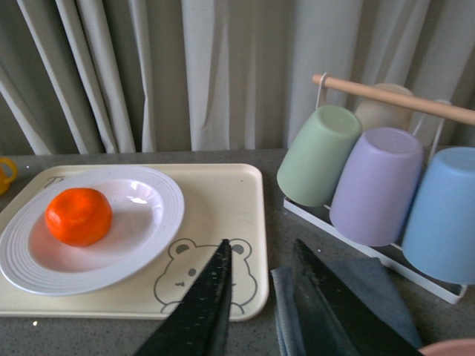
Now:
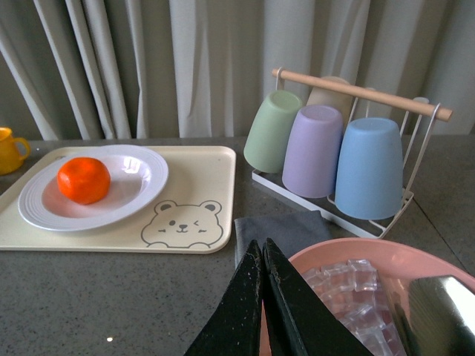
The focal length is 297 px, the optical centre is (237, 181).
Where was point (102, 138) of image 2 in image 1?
[102, 152]
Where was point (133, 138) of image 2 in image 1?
[138, 152]
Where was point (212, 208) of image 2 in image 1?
[240, 249]
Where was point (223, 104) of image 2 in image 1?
[244, 112]
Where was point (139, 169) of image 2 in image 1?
[147, 198]
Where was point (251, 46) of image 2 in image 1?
[278, 43]
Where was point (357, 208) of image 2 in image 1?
[443, 269]
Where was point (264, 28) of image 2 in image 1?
[296, 22]
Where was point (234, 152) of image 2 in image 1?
[259, 171]
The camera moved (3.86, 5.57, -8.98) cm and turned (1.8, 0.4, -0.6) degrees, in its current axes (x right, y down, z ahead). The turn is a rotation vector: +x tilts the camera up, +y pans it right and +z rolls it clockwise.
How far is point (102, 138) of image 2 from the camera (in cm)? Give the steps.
Match in image 1: (102, 152)
Lens distortion: small
Without the rotation = (102, 152) rotated by (-1.8, -0.4, 0.6) degrees = (100, 160)
Disparity in y = 160 − 138 = 22 px
Pixels from centre = 160 − 181 = -21 px
Depth = (focal length × move down − pixels from centre × move ahead) / disparity = (297 × 5.57 − (-21) × (-8.98)) / 22 = (1654.29 − 188.58) / 22 = 1465.71 / 22 = 66.6 cm
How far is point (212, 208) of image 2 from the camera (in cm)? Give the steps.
Match in image 1: (240, 249)
Lens distortion: small
Without the rotation = (240, 249) rotated by (-1.8, -0.4, 0.6) degrees = (237, 259)
Disparity in y = 259 − 208 = 51 px
Pixels from centre = 259 − 181 = 78 px
Depth = (focal length × move down − pixels from centre × move ahead) / disparity = (297 × 5.57 − 78 × (-8.98)) / 51 = (1654.29 − (-700.44)) / 51 = 2354.73 / 51 = 46.2 cm
